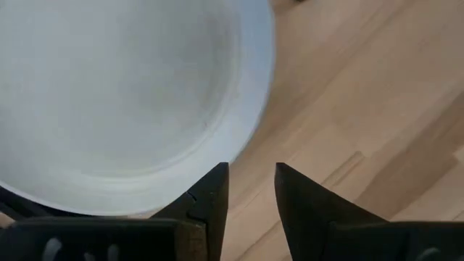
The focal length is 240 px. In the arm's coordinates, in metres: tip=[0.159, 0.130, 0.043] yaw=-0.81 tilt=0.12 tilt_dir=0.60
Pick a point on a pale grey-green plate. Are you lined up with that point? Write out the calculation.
Pale grey-green plate: pixel (124, 94)
Where the gripper would land: (246, 140)
Gap right in the image: about -0.081 m
Gap up in the image: about 0.033 m
Image right, in the arm's axes = (cos(yaw), sin(yaw)) = (cos(-0.81), sin(-0.81)) = (0.689, -0.724)
Image up, in the arm's axes = (-sin(yaw), cos(yaw)) = (0.724, 0.689)
Move = gap right * image right + gap up * image up = -0.081 * (0.689, -0.724) + 0.033 * (0.724, 0.689) = (-0.032, 0.081) m
New position = tip + move = (0.159, 0.130) + (-0.032, 0.081) = (0.127, 0.211) m
Length of the move = sqrt((-0.032)^2 + 0.081^2) = 0.087 m
Lined up (within 0.02 m)? 0.087 >= 0.02, so no
